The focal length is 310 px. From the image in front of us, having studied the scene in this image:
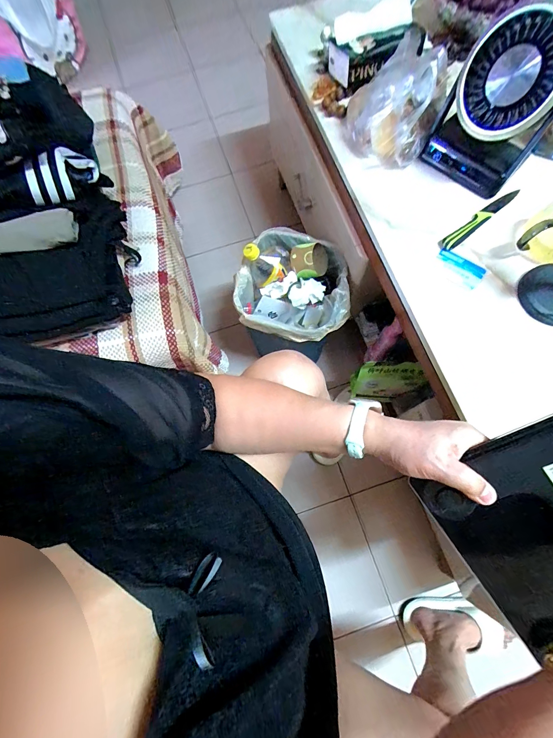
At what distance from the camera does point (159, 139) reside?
959 mm

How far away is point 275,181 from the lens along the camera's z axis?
127.9 centimetres

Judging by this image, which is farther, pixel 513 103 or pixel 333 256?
pixel 333 256

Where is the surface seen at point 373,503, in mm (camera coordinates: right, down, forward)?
(265, 368, 804)

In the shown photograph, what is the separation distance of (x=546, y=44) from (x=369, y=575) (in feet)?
3.391

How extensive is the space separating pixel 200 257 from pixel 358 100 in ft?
2.183

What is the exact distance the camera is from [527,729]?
0.188 meters

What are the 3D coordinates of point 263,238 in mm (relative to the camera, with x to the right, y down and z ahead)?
(-27, -301, 743)

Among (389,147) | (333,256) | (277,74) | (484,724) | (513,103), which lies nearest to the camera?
(484,724)

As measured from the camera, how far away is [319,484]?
823 mm

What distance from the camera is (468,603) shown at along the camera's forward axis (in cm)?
69.6

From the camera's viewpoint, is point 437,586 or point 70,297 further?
point 437,586

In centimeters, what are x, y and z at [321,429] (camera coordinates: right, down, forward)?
(5.0, 6.7, 32.9)

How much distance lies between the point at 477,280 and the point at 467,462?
1.250 ft

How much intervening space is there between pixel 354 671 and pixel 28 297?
73.6cm

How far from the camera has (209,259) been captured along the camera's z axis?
1.129 meters

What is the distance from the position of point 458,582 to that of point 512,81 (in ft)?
3.278

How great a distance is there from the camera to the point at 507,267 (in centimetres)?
53.2

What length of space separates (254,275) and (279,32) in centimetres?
52.5

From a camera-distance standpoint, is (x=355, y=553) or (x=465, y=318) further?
(x=355, y=553)

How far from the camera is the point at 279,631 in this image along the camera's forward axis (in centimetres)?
25.0

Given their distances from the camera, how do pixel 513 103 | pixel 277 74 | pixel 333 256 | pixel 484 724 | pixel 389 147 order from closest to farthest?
pixel 484 724 → pixel 513 103 → pixel 389 147 → pixel 333 256 → pixel 277 74

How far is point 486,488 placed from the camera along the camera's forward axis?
267 millimetres
